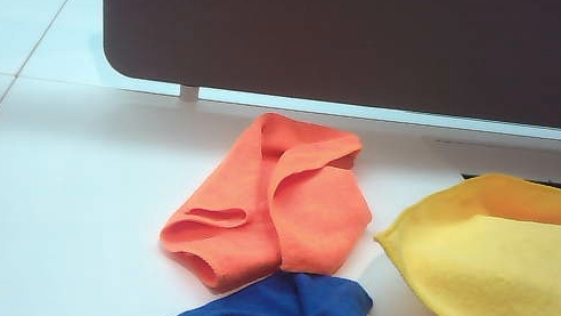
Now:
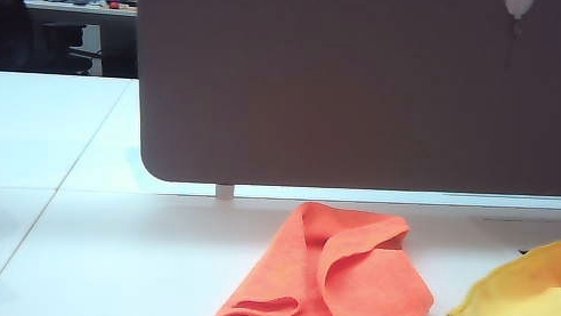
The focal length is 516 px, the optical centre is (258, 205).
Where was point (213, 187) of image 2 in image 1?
[177, 87]
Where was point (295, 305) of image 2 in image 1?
[244, 216]
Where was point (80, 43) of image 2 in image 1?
out of view
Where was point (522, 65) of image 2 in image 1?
out of view
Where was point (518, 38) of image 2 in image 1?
out of view
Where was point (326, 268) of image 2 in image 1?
[277, 183]
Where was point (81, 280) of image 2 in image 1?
[40, 175]
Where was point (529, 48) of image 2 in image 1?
out of view
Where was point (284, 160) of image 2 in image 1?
[250, 66]
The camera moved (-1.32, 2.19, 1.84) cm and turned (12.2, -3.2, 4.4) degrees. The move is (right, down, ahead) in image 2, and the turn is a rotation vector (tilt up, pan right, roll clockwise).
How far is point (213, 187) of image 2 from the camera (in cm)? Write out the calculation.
Match in image 1: (177, 87)
Lens distortion: small
Without the rotation = (177, 87) rotated by (-12.2, 3.2, -4.4) degrees = (204, 204)
Shift in y = 204 − 187 = 17 px
Pixels from centre = 204 − 205 = -1 px
Depth = (focal length × move down − pixels from centre × move ahead) / shift = (516 × 2.19 − (-1) × 1.84) / 17 = (1130.04 − (-1.84)) / 17 = 1131.88 / 17 = 66.6 cm
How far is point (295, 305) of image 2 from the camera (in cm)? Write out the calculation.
Match in image 1: (244, 216)
Lens distortion: small
Without the rotation = (244, 216) rotated by (-12.2, 3.2, -4.4) degrees = (278, 328)
Shift in y = 328 − 305 = 23 px
Pixels from centre = 328 − 205 = 123 px
Depth = (focal length × move down − pixels from centre × move ahead) / shift = (516 × 2.19 − 123 × 1.84) / 23 = (1130.04 − 226.32) / 23 = 903.72 / 23 = 39.3 cm
